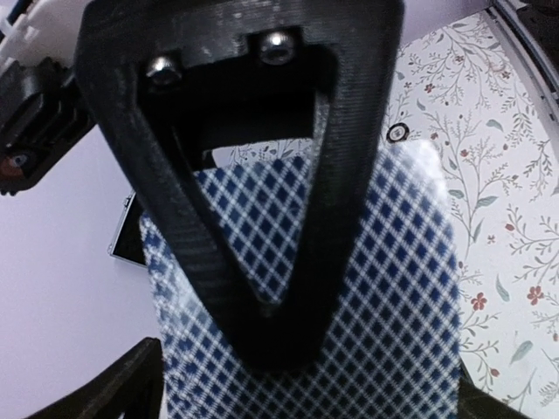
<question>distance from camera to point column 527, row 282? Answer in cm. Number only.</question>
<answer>22.0</answer>
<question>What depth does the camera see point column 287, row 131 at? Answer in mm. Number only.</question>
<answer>79</answer>
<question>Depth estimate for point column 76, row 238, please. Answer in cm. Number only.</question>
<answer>50.3</answer>
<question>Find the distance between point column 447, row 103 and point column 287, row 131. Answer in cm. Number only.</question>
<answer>40.6</answer>
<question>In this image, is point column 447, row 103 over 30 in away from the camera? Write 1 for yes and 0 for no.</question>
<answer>0</answer>
